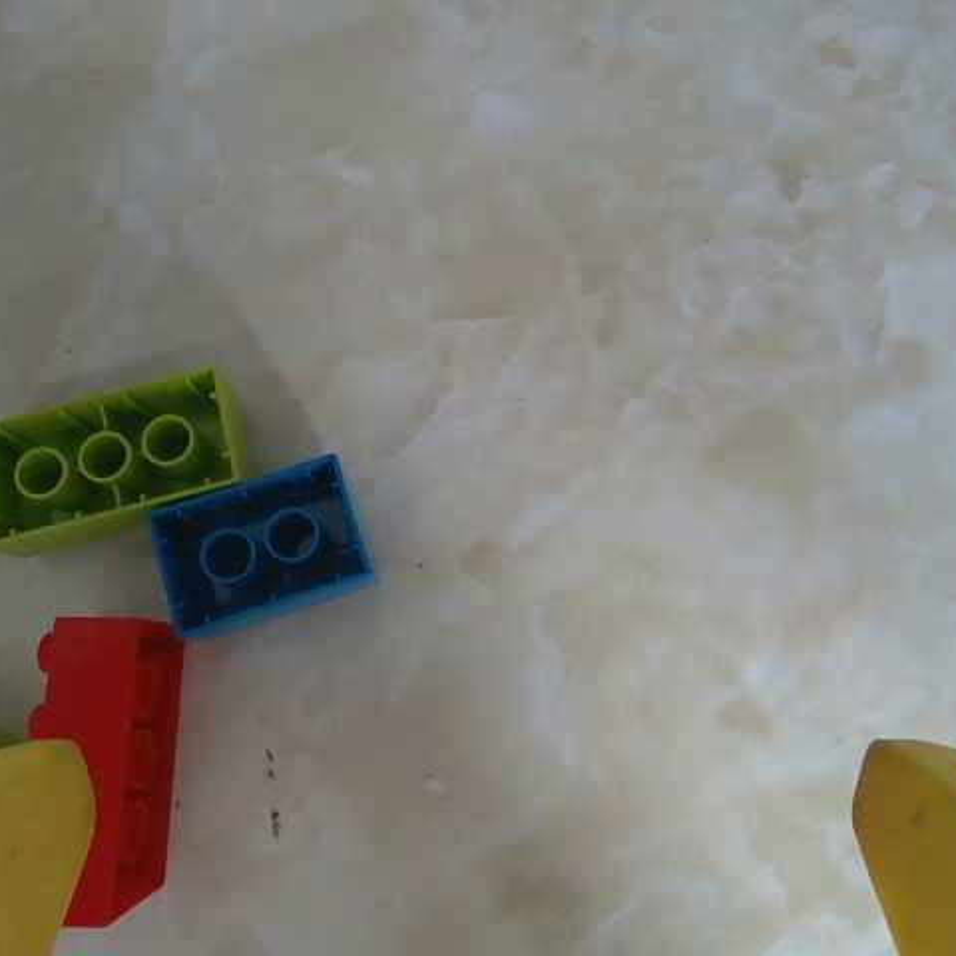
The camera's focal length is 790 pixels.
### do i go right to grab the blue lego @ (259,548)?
Nope

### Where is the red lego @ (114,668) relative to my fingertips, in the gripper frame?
Left: 7.9 cm; down: 3.9 cm; forward: 6.9 cm

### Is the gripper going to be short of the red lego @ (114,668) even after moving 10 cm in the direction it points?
Nope

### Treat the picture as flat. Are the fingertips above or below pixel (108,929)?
Above

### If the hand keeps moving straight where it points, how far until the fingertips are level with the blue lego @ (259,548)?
9.6 cm

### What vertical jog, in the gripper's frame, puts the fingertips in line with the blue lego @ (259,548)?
Down: 2.4 cm

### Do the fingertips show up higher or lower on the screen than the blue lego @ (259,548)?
Lower

